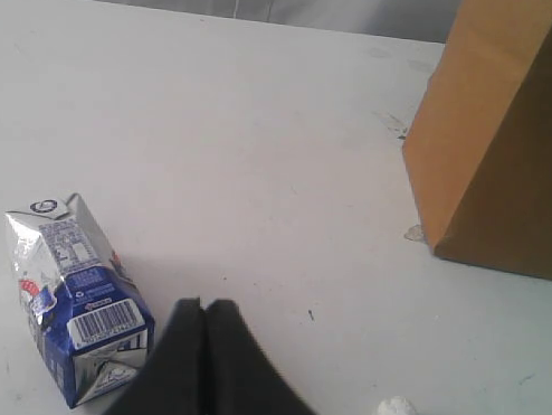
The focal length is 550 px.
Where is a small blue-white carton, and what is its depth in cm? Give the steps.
Location: (79, 301)
Edges: (27, 317), (123, 269)
Size in the image = sqrt((123 - 27)^2 + (317 - 269)^2) = 107 px
Real size: about 5.0 cm
Distance = focal length * real size / size in the image = 550 * 5.0 / 107 = 25.7 cm
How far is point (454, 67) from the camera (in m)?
0.39
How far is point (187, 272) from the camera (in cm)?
34.0
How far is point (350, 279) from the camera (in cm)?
35.4
